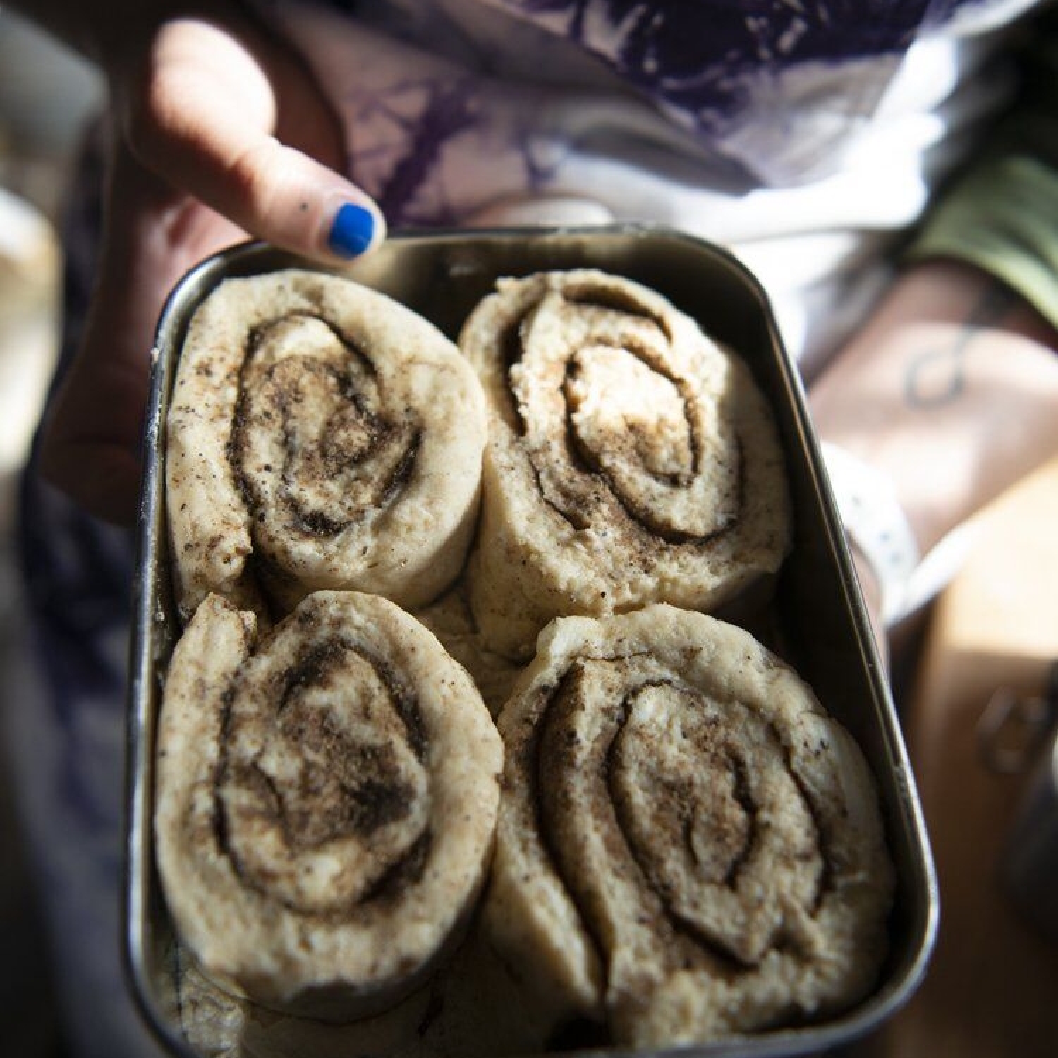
Operator: I'm curious how wide the unbaked cinnamon roll located at <320, 803> is.
Options: 10.7 cm | 2.8 cm | 5.5 cm | 20.8 cm
Robot: 5.5 cm
Operator: How much is the width of the cinnamon roll located at <683, 832>?
Options: 3.4 cm | 0.9 cm | 1.7 cm | 6.7 cm
Robot: 6.7 cm
Operator: From this vantage point, how far off is the cinnamon roll located at <683, 832>?
Options: 26.6 cm | 12.5 cm | 56.7 cm
Robot: 26.6 cm
Operator: What depth does the camera see the unbaked cinnamon roll located at <320, 803> at?
Options: 53.2 cm | 26.1 cm
Robot: 26.1 cm
